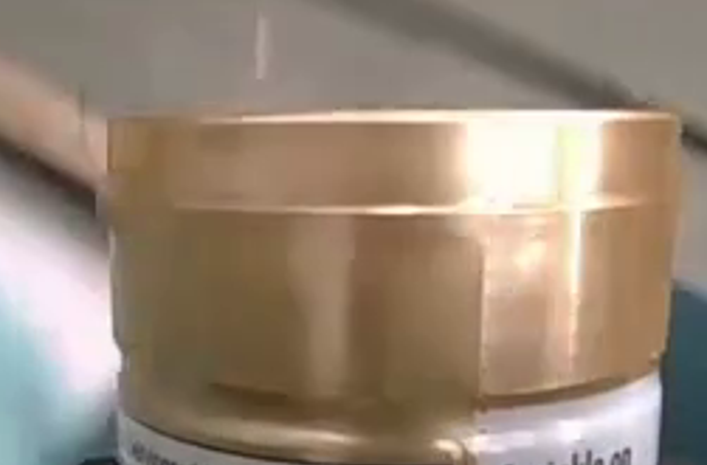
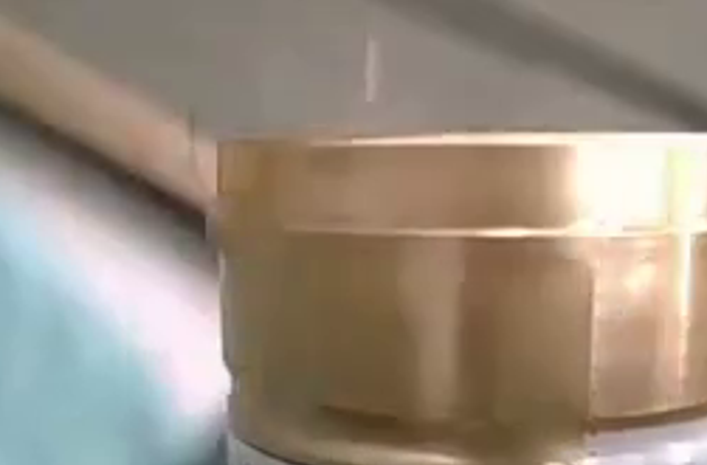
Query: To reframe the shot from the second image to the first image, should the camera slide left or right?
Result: right
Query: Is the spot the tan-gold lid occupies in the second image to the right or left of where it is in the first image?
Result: right
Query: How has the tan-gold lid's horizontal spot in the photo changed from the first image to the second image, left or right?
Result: right
